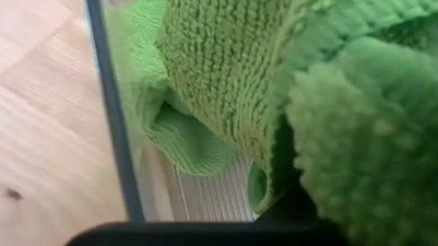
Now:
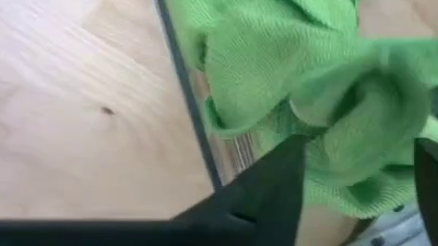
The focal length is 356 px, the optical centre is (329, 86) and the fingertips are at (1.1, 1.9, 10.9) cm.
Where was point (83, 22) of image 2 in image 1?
[0, 77]
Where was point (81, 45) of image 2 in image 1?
out of view
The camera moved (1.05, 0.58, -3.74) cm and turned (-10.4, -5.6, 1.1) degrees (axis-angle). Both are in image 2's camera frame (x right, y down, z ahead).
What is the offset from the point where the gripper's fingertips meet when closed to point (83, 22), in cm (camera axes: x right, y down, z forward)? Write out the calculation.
In image 1: (0, 77)
Lens distortion: small
Without the rotation = (0, 77) rotated by (10.4, 5.6, -1.1) degrees = (53, 20)
Parallax in x = 53 - 83 = -30 px
Pixels from centre = 53 - 329 = -276 px
Depth = (focal length · move right - pixels from centre · move ahead) / parallax = (356 · 1.05 - (-276) · (-3.74)) / (-30) = (373.8 - 1032.24) / (-30) = -658.44 / (-30) = 21.9 cm
Right of the camera ≈ -15.4 cm
Down from the camera ≈ -4.0 cm
Offset = (right, down, depth) - fingertips = (-15.4, -4.0, 21.9) - (1.1, 1.9, 10.9) = (-16.5, -5.9, 11.0) cm
Is that point where the fingertips would close? no
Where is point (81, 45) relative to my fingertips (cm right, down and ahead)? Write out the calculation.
In image 1: out of view, so can't triangulate
Estimated depth ≈ 21.2 cm
Right of the camera ≈ -15.0 cm
Down from the camera ≈ -2.5 cm
Offset = (right, down, depth) - fingertips = (-15.0, -2.5, 21.2) - (1.1, 1.9, 10.9) = (-16.1, -4.4, 10.3) cm
Is that point where the fingertips would close? no
